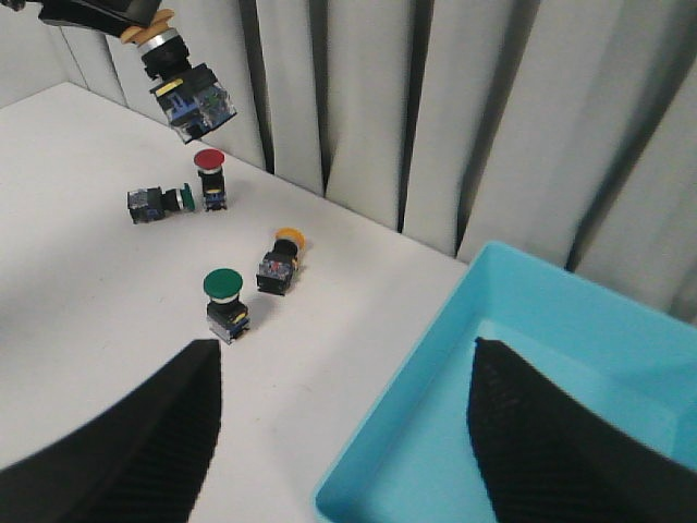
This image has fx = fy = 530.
<question>From this vantage point, how far off is point (398, 250) in metres? A rough figure will do. Number only.</question>
<answer>0.68</answer>
<question>What is the distance between the camera and point (211, 171) in metres? A rough figure will do. Number only.</question>
<answer>0.68</answer>
<question>how far away is point (585, 35) from the camera in this shot
(Unit: metres) A rough figure will do. Number only.</question>
<answer>0.42</answer>
<question>Which of these is closer to the viewer: point (534, 486) or point (599, 399)?</question>
<answer>point (534, 486)</answer>
<question>Camera-to-point (122, 378) range in metres? A rough figure will do. Number only.</question>
<answer>0.53</answer>
